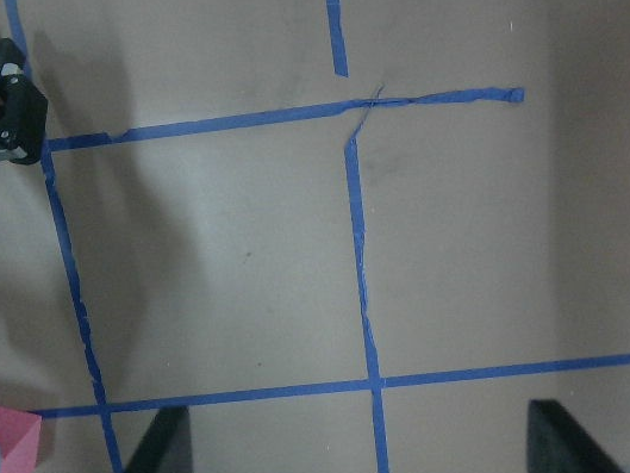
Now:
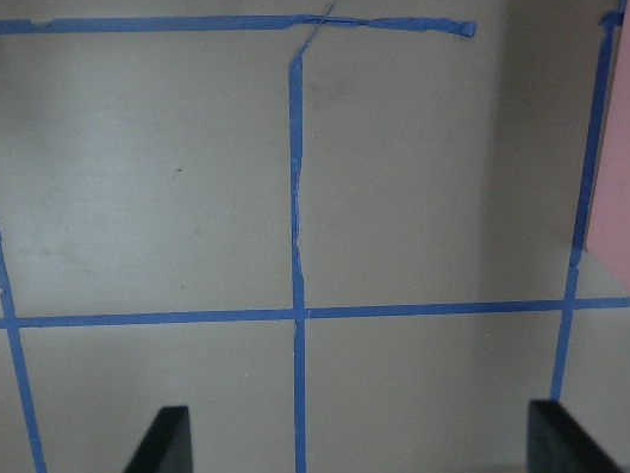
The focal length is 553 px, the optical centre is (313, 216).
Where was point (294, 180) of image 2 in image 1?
[359, 254]
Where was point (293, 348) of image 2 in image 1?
[372, 418]
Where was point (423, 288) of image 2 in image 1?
[498, 350]
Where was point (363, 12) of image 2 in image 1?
[411, 90]
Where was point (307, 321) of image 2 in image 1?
[384, 390]
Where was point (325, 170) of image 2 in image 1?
[388, 243]
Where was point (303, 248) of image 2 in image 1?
[373, 319]
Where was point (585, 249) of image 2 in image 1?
out of view
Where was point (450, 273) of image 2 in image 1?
[525, 333]
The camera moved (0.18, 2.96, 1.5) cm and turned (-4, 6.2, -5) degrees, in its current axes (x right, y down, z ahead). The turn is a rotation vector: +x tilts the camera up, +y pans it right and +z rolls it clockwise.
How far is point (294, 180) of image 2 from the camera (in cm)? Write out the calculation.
Same point in image 1: (359, 254)
Lens distortion: small
Without the rotation = (359, 254) rotated by (4, -6.2, 5) degrees = (297, 217)
Disparity in y = 217 − 180 = 37 px
Pixels from centre = 217 − 216 = 1 px
Depth = (focal length × move down − pixels from centre × move ahead) / disparity = (553 × 2.96 − 1 × 1.5) / 37 = (1636.88 − 1.5) / 37 = 1635.38 / 37 = 44.2 cm
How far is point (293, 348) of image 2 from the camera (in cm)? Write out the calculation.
Same point in image 1: (372, 418)
Lens distortion: small
Without the rotation = (372, 418) rotated by (4, -6.2, 5) degrees = (296, 376)
Disparity in y = 376 − 348 = 28 px
Pixels from centre = 376 − 216 = 160 px
Depth = (focal length × move down − pixels from centre × move ahead) / disparity = (553 × 2.96 − 160 × 1.5) / 28 = (1636.88 − 240) / 28 = 1396.88 / 28 = 49.9 cm
